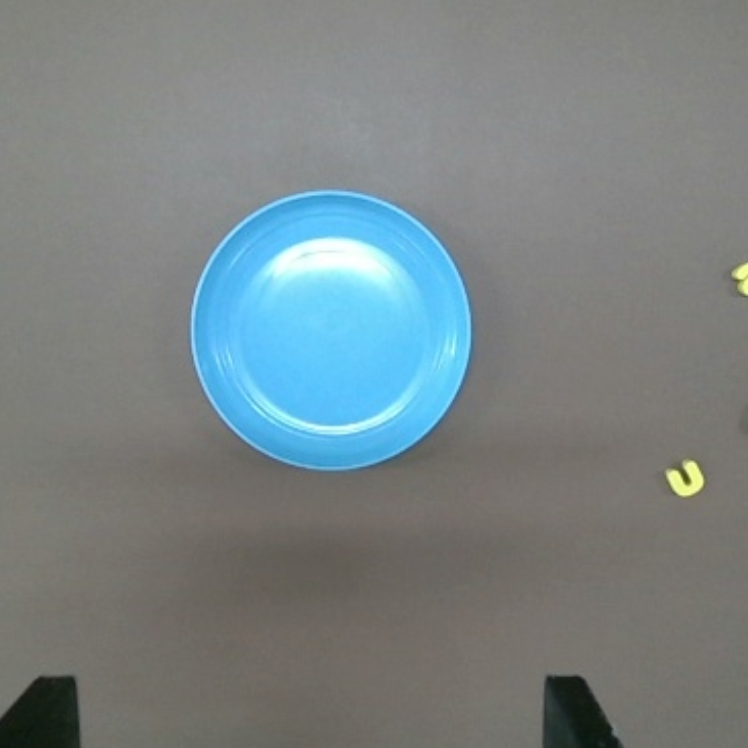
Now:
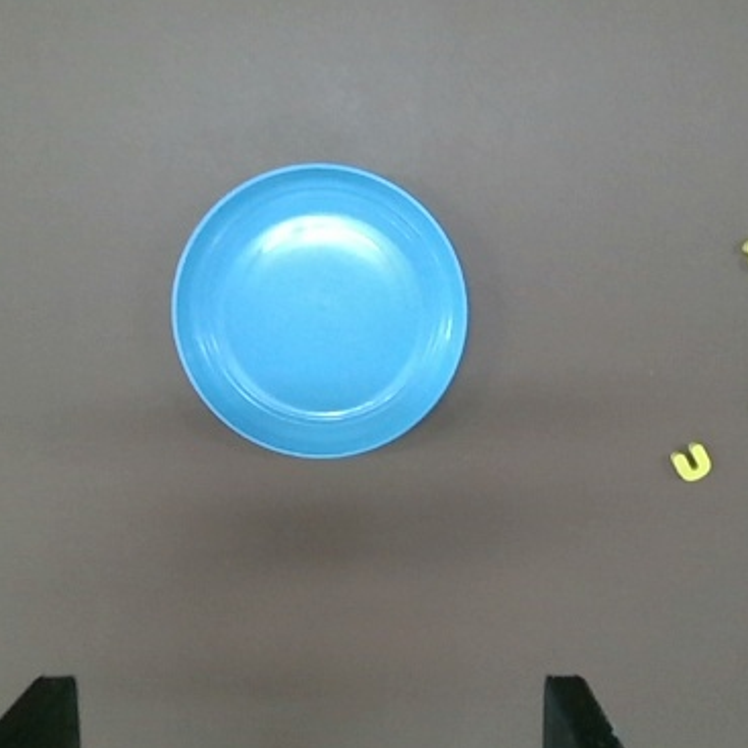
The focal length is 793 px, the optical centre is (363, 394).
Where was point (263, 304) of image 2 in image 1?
[277, 323]
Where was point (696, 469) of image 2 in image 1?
[689, 485]
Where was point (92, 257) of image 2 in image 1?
[115, 276]
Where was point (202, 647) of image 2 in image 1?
[212, 654]
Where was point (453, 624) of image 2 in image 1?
[455, 635]
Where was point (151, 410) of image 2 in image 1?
[168, 423]
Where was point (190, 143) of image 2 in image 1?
[210, 170]
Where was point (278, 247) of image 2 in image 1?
[291, 269]
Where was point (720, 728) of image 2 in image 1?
[715, 741]
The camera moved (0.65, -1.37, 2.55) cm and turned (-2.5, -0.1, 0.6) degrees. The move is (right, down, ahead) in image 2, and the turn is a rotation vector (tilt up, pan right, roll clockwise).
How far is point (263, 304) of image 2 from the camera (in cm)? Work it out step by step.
Match in image 1: (277, 323)
Lens distortion: small
Corrected for the turn = (277, 323) rotated by (2.5, 0.1, -0.6) degrees = (277, 289)
Parallax in y = 289 - 304 = -15 px
Pixels from centre = 289 - 394 = -105 px
Depth = (focal length · move down - pixels from centre · move ahead) / parallax = (793 · (-1.37) - (-105) · 2.55) / (-15) = (-1086.41 - (-267.75)) / (-15) = -818.66 / (-15) = 54.6 cm
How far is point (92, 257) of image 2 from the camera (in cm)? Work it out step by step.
Match in image 1: (115, 276)
Lens distortion: small
Corrected for the turn = (115, 276) rotated by (2.5, 0.1, -0.6) degrees = (113, 243)
Parallax in x = 113 - 92 = 21 px
Pixels from centre = 113 - 363 = -250 px
Depth = (focal length · move right - pixels from centre · move ahead) / parallax = (793 · 0.65 - (-250) · 2.55) / 21 = (515.45 - (-637.5)) / 21 = 1152.95 / 21 = 54.9 cm
